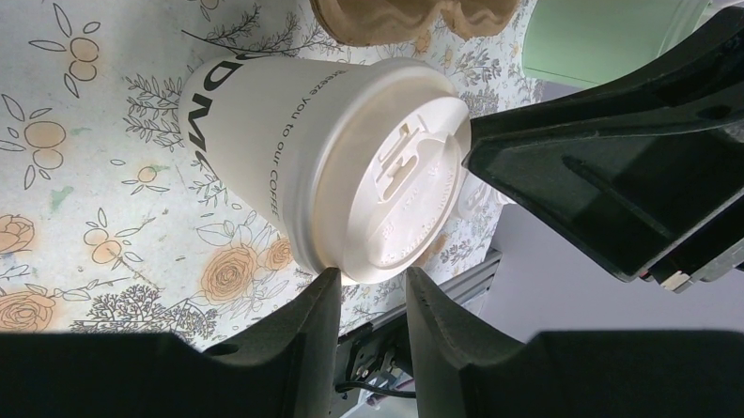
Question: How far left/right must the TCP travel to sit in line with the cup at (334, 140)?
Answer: Left by 12mm.

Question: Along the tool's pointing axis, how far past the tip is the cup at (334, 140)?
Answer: 18mm.

